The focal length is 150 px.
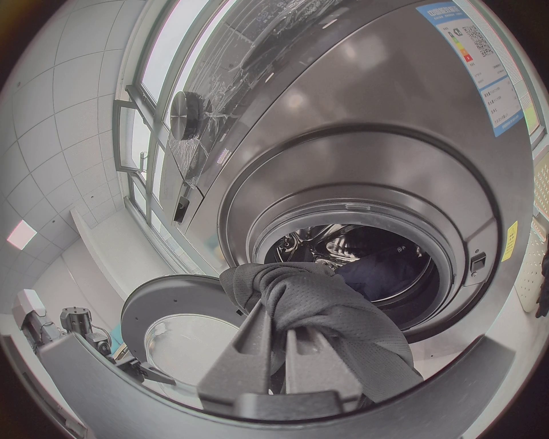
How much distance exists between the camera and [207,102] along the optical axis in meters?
0.116

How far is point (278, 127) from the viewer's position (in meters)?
0.111

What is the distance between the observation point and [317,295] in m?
0.070

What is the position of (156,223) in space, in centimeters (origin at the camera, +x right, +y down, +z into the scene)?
(-268.3, 10.9, 282.7)

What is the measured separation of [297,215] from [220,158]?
0.107 meters

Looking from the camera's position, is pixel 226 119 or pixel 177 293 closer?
pixel 226 119

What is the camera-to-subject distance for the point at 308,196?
0.479 feet

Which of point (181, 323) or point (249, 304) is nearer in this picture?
point (249, 304)

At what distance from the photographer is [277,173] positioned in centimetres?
14.5

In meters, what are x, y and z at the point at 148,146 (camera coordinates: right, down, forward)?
(-1.597, -0.917, 1.407)

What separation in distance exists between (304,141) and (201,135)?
0.366 feet

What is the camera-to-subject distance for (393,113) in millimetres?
69

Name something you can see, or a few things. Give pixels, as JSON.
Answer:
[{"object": "printed label", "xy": [480, 63]}]

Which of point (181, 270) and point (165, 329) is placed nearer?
point (165, 329)

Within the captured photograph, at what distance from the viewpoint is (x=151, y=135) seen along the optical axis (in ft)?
4.182

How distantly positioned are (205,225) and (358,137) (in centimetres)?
26.2

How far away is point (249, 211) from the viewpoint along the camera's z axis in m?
0.197

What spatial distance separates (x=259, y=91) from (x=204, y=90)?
6.7 centimetres
